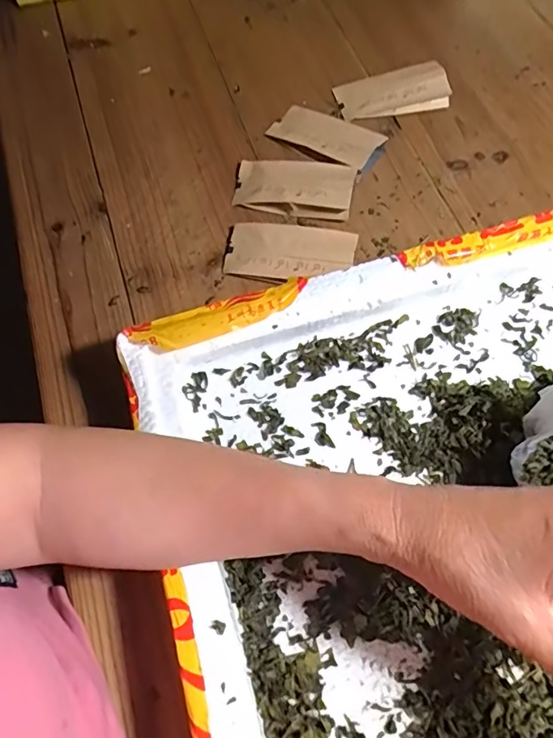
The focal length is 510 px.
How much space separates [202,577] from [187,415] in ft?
0.35

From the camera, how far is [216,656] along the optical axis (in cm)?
28.2

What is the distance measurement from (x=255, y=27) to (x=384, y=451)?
511 millimetres

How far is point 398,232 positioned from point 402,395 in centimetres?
16.8

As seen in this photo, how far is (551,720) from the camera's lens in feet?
0.93

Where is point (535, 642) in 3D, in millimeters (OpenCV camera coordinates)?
(112, 118, 218)

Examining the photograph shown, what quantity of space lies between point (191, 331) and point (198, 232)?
0.14m

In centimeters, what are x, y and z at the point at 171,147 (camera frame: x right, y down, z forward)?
(-10.8, -22.7, 51.8)

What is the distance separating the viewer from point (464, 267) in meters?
0.39

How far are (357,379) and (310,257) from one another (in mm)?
116

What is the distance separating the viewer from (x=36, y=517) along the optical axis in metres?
0.26

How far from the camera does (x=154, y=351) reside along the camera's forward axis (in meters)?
0.35

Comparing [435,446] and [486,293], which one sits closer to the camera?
[435,446]

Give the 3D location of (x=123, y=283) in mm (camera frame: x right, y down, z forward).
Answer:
(-130, -73, 430)

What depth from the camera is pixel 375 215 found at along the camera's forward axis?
468 millimetres

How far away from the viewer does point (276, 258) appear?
425 mm

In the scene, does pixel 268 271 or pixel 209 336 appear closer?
pixel 209 336

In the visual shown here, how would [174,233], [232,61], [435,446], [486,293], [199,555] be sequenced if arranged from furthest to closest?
[232,61] > [174,233] > [486,293] > [435,446] > [199,555]

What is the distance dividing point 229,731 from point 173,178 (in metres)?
0.44

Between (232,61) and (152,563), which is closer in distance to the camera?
(152,563)

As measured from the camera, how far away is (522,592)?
0.720 ft

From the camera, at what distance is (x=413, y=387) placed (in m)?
0.37

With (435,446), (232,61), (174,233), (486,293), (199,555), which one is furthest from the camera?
(232,61)
